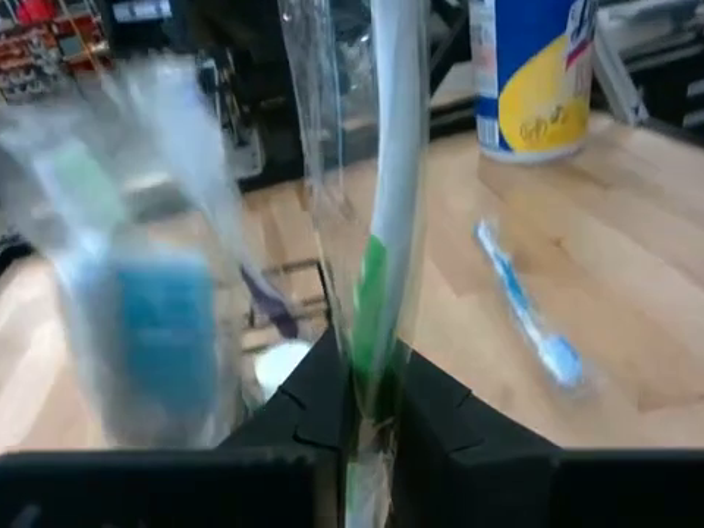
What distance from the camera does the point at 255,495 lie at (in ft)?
0.11

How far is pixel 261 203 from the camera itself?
1.749 ft

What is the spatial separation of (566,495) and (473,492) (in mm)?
17

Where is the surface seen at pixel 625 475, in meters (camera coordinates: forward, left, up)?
(0.036, -0.020, -0.016)

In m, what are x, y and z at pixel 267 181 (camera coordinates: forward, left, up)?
(0.555, 0.100, 0.098)

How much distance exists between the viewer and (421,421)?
0.07 m

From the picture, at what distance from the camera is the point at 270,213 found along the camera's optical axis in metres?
0.51

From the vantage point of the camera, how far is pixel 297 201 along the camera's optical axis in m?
0.52

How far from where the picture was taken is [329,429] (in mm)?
63

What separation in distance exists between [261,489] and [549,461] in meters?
0.02

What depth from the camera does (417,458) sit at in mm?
71

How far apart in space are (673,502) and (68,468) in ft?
0.15

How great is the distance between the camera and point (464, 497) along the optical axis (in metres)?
0.06

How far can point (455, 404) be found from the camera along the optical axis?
7.1cm

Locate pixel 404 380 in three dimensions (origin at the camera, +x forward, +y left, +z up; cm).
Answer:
(8.0, -0.9, -1.9)
